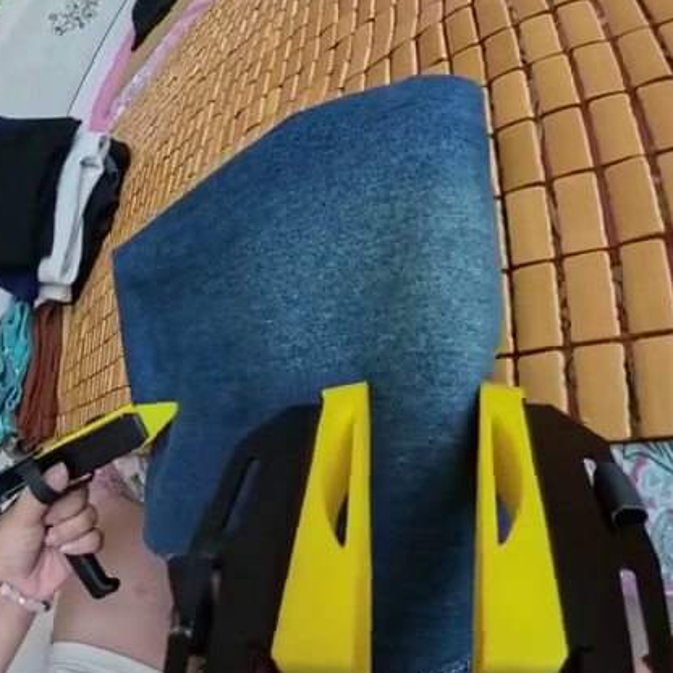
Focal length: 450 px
[request] Find the distance between the spot at pixel column 62, row 80 and the camera.
[reply] 50 in
[request] The spot at pixel column 513, row 322 is how far from the camera?
[reply] 8 in
[request] Camera-wise, the spot at pixel column 16, row 322 or the spot at pixel column 290, row 93, which is closer?
[reply] the spot at pixel column 290, row 93
[request] Tell me how far into the scene the spot at pixel column 44, row 421 sits, measured from the camera.
[reply] 31 in
[request] Report the depth value at the spot at pixel column 46, row 274.
[reply] 29 in
[request] How far from the camera would you say the spot at pixel column 128, row 152 is?
[reply] 31 in
[request] How much is the distance from the spot at pixel column 16, row 322 to the spot at pixel column 44, row 421?
[reply] 8 in
[request] The spot at pixel column 46, row 274 is how far from the spot at pixel column 513, row 322?
[reply] 32 in
